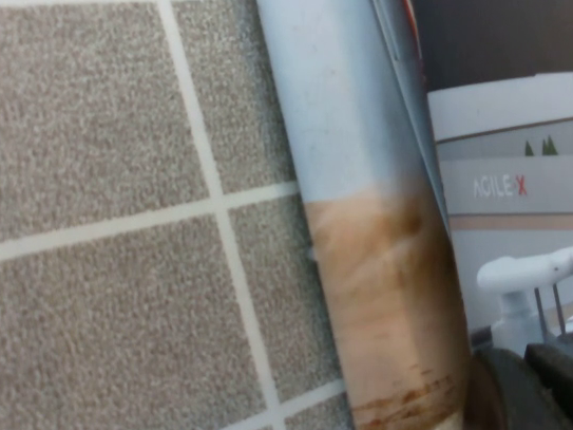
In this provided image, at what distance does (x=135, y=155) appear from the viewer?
105mm

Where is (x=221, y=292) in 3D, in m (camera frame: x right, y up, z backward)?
(-0.011, -0.013, -0.109)

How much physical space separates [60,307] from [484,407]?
6.7 centimetres

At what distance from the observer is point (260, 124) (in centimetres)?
11.9

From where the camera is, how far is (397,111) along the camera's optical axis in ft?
0.425

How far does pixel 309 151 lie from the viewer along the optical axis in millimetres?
121

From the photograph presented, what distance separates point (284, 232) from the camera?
0.388 feet

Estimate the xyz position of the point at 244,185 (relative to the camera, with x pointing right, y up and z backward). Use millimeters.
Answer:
(-8, 5, -115)

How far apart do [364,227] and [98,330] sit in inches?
2.09

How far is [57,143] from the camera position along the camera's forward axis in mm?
99

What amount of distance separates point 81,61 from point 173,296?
1.60 inches

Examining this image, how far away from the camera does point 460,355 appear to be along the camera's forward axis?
13.0 cm

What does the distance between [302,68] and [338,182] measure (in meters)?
0.022

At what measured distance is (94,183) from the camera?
101mm

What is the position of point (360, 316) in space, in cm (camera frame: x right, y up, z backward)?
(1.4, -1.9, -12.0)

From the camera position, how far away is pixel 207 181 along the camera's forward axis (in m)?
0.112

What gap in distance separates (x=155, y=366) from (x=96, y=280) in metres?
0.017

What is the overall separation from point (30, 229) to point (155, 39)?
0.039 meters
